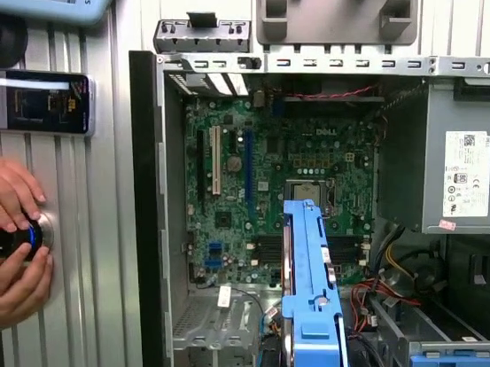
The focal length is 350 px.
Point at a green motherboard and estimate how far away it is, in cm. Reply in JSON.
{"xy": [252, 159], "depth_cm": 45.3}
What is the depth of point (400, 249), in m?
0.48
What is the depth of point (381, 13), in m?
0.44
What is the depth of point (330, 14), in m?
0.45
